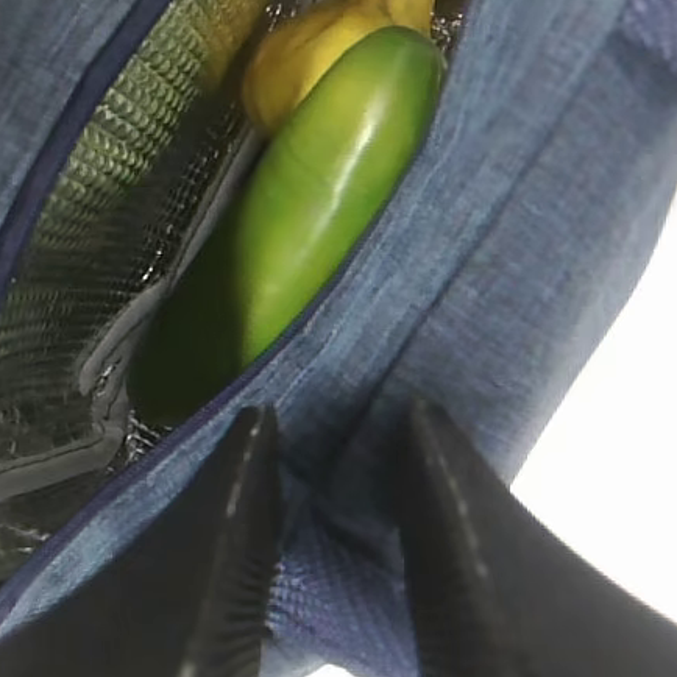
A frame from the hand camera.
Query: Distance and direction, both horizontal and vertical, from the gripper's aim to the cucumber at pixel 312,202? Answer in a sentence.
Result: To face the cucumber at pixel 312,202 head-on, the hand should translate 0.5 centimetres to the left and 0.5 centimetres up.
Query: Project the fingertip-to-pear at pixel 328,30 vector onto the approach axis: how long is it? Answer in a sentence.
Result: In the pointing direction, the distance still to close between the jaws and the pear at pixel 328,30 is 15.2 centimetres.
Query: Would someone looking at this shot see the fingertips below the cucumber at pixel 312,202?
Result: Yes.
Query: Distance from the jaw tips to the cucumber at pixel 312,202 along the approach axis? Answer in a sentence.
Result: The forward distance from the fingertips along the approach axis to the cucumber at pixel 312,202 is 11.9 centimetres.
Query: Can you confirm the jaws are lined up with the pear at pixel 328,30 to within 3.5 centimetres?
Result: No
